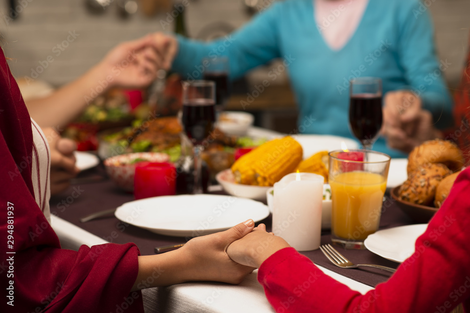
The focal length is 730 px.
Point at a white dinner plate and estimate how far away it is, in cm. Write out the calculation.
Location: (191, 214)
Edge pixels: (116, 215), (268, 211)
Size in pixels = √((268 - 116)² + (215 - 211)²) = 152 px
Real size ≈ 23.7 cm
Distance from the camera = focal length · real size / size in pixels = 730 · 23.7 / 152 = 113.8 cm
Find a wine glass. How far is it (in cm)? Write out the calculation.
Location: (198, 120)
Edge pixels: (197, 193), (199, 80)
Size in pixels = √((199 - 197)² + (193 - 80)²) = 113 px
Real size ≈ 19.8 cm
Distance from the camera = focal length · real size / size in pixels = 730 · 19.8 / 113 = 127.9 cm
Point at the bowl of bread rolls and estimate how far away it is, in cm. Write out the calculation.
Location: (428, 179)
Edge pixels: (409, 215), (449, 141)
Size in pixels = √((449 - 409)² + (215 - 141)²) = 84 px
Real size ≈ 12.9 cm
Distance from the camera = focal length · real size / size in pixels = 730 · 12.9 / 84 = 112.1 cm
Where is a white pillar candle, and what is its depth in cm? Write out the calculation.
Location: (299, 210)
Edge pixels: (298, 172), (299, 250)
Size in pixels = √((299 - 298)² + (250 - 172)²) = 78 px
Real size ≈ 11.1 cm
Distance from the camera = focal length · real size / size in pixels = 730 · 11.1 / 78 = 103.9 cm
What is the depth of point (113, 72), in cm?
167.7
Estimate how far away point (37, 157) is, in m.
0.991
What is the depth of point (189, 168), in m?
1.296
